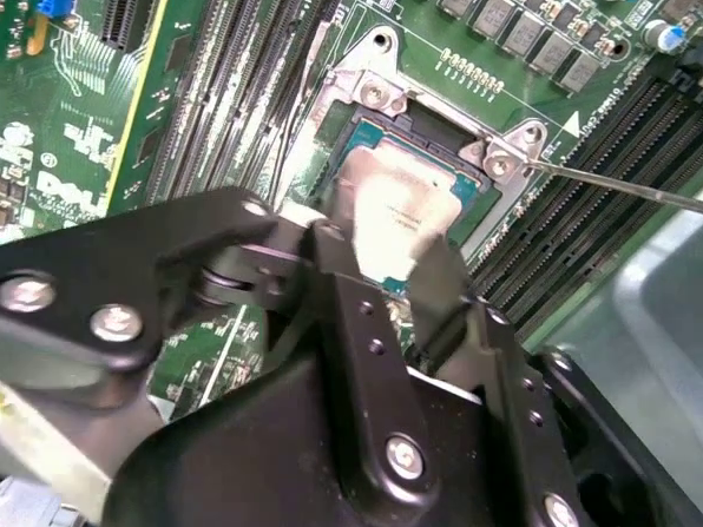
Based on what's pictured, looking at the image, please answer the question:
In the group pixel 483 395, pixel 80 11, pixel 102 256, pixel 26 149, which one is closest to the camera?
pixel 102 256

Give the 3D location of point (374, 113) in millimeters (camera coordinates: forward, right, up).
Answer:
(147, 7, 47)

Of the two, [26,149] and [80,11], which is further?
[26,149]

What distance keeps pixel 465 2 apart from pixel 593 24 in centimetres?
3.8

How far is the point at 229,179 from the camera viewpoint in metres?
0.16

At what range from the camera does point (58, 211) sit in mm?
173

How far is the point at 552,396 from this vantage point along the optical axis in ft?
0.35

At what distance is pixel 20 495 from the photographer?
226 millimetres

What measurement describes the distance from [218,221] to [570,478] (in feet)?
0.26

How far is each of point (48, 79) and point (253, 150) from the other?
6.7 cm

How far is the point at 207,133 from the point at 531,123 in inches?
4.11

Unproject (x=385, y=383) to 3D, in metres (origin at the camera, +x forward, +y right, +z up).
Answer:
(0.073, 0.005, -0.019)

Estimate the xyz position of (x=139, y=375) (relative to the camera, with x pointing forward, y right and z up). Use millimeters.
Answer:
(64, -29, -16)

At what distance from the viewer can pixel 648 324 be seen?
0.16 metres

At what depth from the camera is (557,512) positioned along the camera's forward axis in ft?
0.22

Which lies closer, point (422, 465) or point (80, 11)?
point (422, 465)

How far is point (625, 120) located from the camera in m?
0.14

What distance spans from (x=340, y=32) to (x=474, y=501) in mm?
124

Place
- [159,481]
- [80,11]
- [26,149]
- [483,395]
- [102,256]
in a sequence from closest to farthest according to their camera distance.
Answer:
1. [159,481]
2. [102,256]
3. [483,395]
4. [80,11]
5. [26,149]

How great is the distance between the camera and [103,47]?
0.14 metres

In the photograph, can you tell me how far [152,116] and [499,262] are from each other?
12.7cm

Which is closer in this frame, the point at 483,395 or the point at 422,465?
the point at 422,465

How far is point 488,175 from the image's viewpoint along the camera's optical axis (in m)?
0.15
